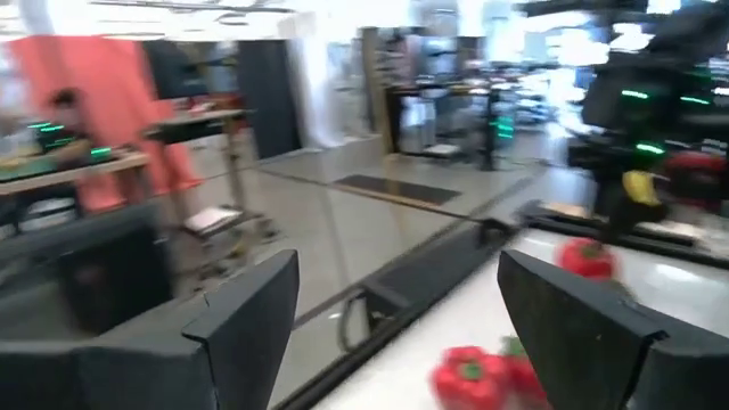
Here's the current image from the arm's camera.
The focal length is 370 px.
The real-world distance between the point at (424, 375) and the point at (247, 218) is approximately 285 cm.
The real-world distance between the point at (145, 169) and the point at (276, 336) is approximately 266 cm.
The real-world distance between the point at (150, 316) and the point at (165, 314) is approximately 9 cm.
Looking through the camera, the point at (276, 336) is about 9 cm away.
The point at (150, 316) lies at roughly 211 cm from the camera.
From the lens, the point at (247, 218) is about 308 cm away.
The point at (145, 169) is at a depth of 233 cm.
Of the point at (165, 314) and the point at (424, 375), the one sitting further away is the point at (165, 314).
